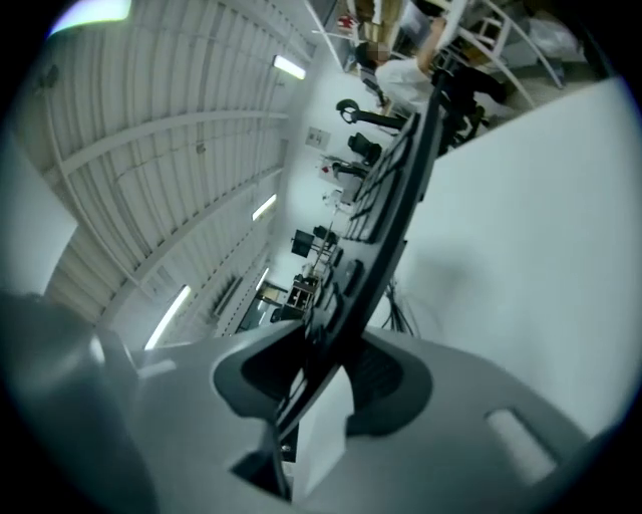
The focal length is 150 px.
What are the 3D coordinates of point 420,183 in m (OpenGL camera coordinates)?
(0.080, 0.056, -0.106)

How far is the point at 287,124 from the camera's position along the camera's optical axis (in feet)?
10.301

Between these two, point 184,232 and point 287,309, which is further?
point 287,309

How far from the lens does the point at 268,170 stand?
369.8cm

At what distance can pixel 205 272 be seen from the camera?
2779mm

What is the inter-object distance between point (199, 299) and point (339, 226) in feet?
14.319

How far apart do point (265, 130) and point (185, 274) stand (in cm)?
333.5

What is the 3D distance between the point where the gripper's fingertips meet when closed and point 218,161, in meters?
2.933

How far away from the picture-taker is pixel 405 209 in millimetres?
106

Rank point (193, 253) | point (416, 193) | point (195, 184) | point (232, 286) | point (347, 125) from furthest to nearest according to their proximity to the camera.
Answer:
point (232, 286) → point (347, 125) → point (193, 253) → point (195, 184) → point (416, 193)

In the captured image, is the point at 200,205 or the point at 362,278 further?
the point at 200,205

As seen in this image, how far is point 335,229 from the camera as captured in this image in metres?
5.044

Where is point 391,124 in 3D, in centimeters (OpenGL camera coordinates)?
(42.1, 77.9, -72.4)

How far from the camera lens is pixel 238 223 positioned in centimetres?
345.8

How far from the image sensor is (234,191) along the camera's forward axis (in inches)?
106.14

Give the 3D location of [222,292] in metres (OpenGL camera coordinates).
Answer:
(-2.860, -1.162, -3.759)

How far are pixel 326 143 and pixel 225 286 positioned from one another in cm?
468.5

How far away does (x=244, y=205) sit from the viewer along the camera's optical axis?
3370 mm

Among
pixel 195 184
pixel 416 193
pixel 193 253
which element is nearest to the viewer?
pixel 416 193

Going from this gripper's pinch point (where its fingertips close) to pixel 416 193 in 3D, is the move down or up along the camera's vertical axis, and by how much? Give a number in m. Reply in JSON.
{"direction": "up", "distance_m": 0.100}

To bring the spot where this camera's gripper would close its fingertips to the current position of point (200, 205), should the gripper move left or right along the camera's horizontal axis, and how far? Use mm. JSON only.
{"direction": "left", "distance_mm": 1993}

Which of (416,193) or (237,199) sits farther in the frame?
(237,199)

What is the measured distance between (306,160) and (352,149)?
130.1 centimetres

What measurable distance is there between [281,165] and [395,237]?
480.2 centimetres

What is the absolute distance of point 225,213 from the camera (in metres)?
2.780

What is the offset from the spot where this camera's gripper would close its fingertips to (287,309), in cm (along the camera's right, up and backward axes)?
(-65.0, -101.4, -253.7)

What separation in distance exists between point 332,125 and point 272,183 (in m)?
2.402
